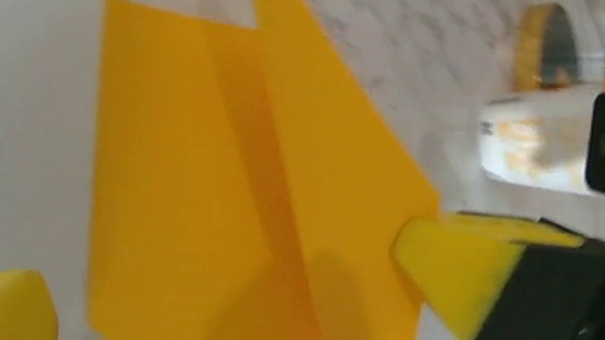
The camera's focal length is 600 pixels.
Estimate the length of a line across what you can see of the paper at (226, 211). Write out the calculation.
True size ~ 9.9 cm
Edges: (94, 203), (403, 222)
Apparent size = sqrt((403 - 94)**2 + (222 - 203)**2) = 310 px
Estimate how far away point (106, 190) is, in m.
0.182
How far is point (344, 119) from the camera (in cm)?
19.3
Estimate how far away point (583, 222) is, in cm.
68.9
